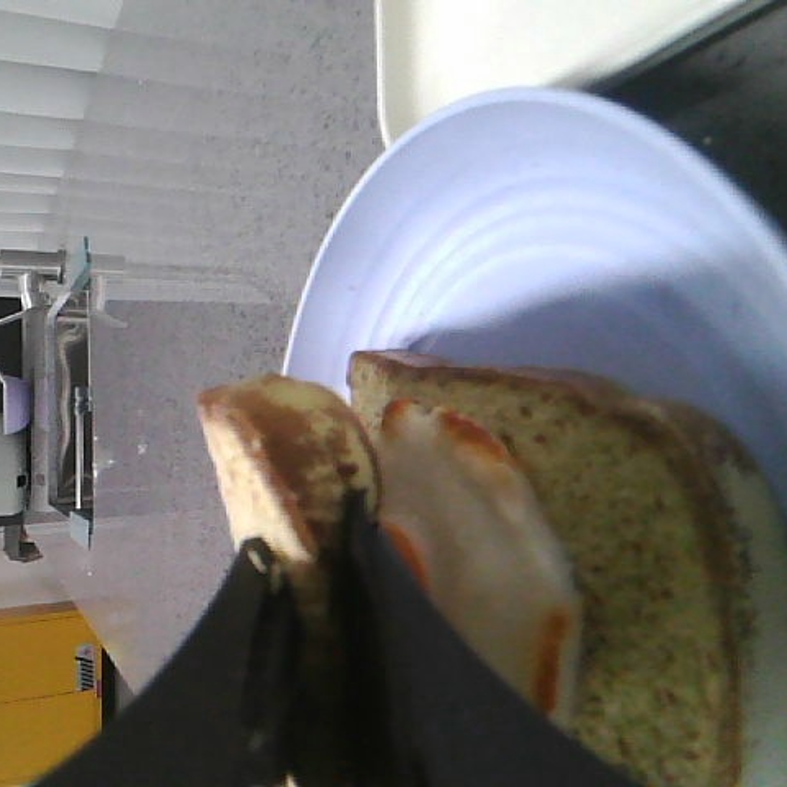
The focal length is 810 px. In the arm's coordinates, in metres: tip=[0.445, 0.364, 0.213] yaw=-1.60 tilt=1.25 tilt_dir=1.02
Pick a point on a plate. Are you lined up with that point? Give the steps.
Plate: pixel (538, 228)
Going straight down, the gripper lands at: (658, 573)
Error right in the picture ~ -0.042 m
Error up in the picture ~ 0.075 m
Picture right, in the arm's axes = (cos(yaw), sin(yaw)) = (cos(-1.60), sin(-1.60)) = (-0.029, -1.000)
Picture up, in the arm's axes = (-sin(yaw), cos(yaw)) = (1.000, -0.029)
Move = error right * picture right + error up * picture up = -0.042 * (-0.029, -1.000) + 0.075 * (1.000, -0.029) = (0.076, 0.040) m
Goal = tip + move = (0.445, 0.364) + (0.076, 0.040) = (0.521, 0.404) m
Distance to move = sqrt(0.076**2 + 0.040**2) = 0.086 m
Lined up (within 0.02 m)? 0.086 >= 0.02, so no
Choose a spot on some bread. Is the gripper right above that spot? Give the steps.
Bread: pixel (636, 495)
Going straight down, the gripper lands at: (658, 573)
Error right in the picture ~ -0.002 m
Error up in the picture ~ 0.013 m
Picture right, in the arm's axes = (cos(yaw), sin(yaw)) = (cos(-1.60), sin(-1.60)) = (-0.029, -1.000)
Picture up, in the arm's axes = (-sin(yaw), cos(yaw)) = (1.000, -0.029)
Move = error right * picture right + error up * picture up = -0.002 * (-0.029, -1.000) + 0.013 * (1.000, -0.029) = (0.013, 0.002) m
Goal = tip + move = (0.445, 0.364) + (0.013, 0.002) = (0.458, 0.366) m
Distance to move = sqrt(0.013**2 + 0.002**2) = 0.013 m
Lined up (within 0.02 m)? 0.013 < 0.02, so yes
